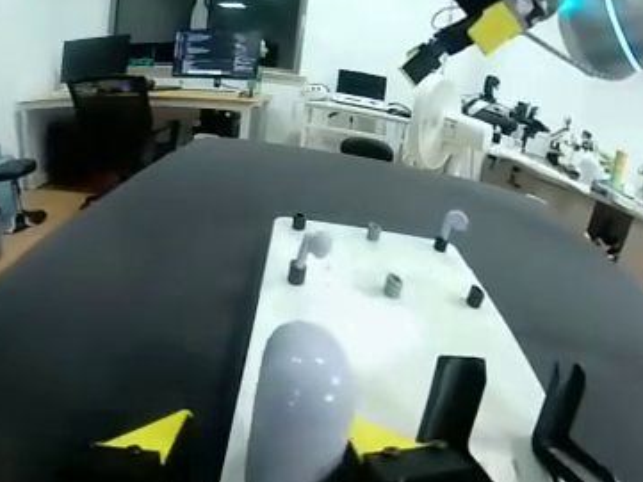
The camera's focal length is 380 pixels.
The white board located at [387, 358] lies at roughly 17 centimeters from the camera.
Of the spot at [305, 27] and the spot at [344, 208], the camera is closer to the spot at [344, 208].
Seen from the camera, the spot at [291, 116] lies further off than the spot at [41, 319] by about 248 centimeters.
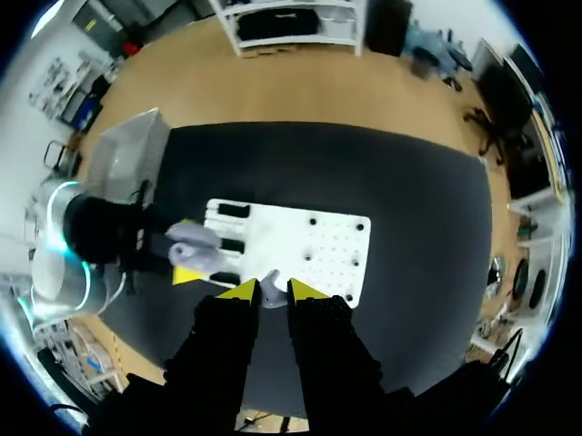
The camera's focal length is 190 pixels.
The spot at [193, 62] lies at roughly 155 centimeters from the camera.
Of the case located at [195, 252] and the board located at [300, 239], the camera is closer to the case.
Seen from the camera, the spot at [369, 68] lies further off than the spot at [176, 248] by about 103 centimeters.
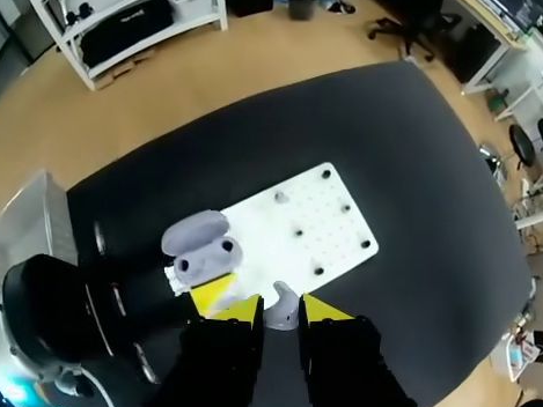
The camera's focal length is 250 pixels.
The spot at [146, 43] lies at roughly 137 centimeters from the camera.
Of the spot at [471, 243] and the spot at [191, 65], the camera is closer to the spot at [471, 243].
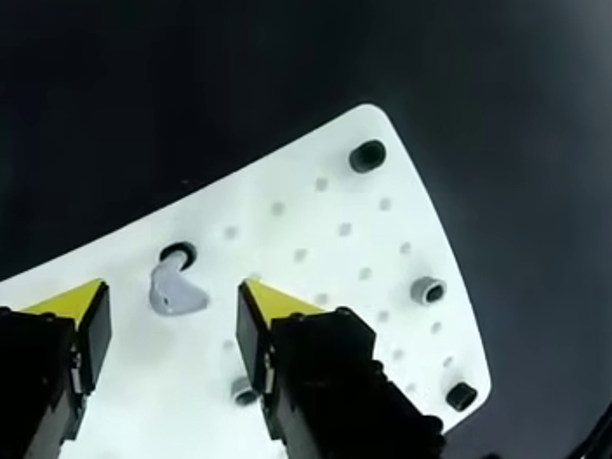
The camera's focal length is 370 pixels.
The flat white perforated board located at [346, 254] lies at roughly 15 centimeters from the camera.
